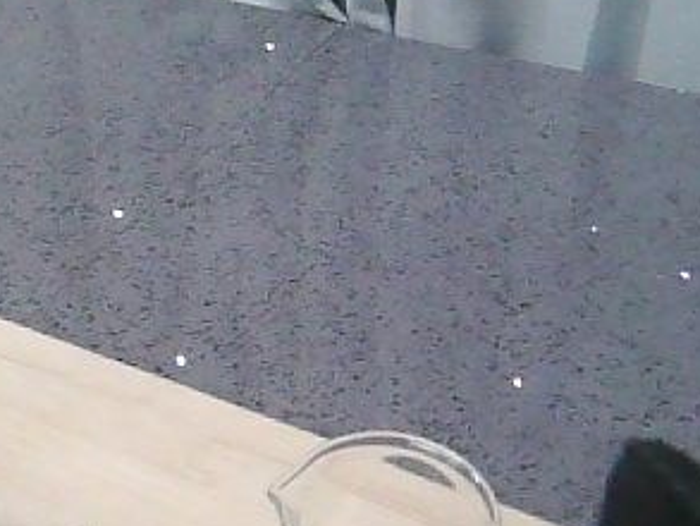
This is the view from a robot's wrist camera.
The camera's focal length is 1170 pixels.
How far off is the surface at column 376, row 266 from whoever took this picture?
The distance from the camera to the surface at column 376, row 266 is 48.1cm.

Okay, how far behind the surface at column 230, row 350 does the surface at column 670, row 245 sit?
From the camera, the surface at column 670, row 245 is more distant than the surface at column 230, row 350 by 7.3cm.

Estimate the distance from the camera to the surface at column 567, row 46.
Measured from the camera, the surface at column 567, row 46 is 64.9cm away.

